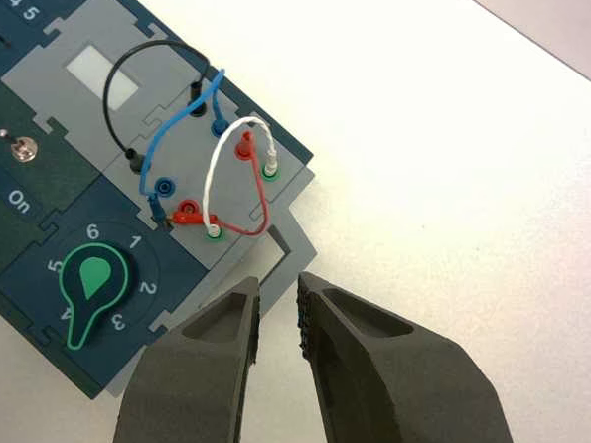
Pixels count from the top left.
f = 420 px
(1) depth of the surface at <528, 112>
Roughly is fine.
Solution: about 16 in
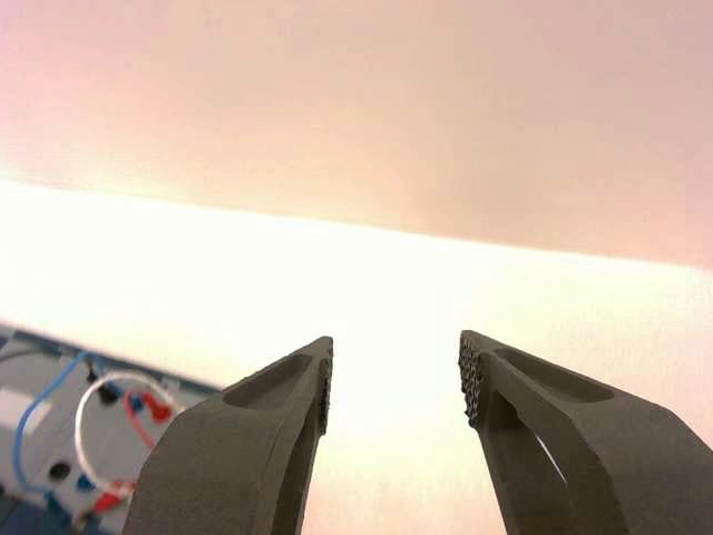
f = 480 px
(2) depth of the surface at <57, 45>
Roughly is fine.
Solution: about 18 in
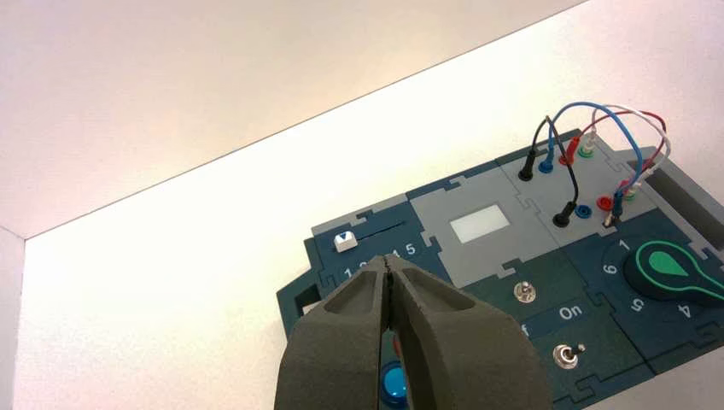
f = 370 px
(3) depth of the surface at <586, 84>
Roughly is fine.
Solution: about 19 in
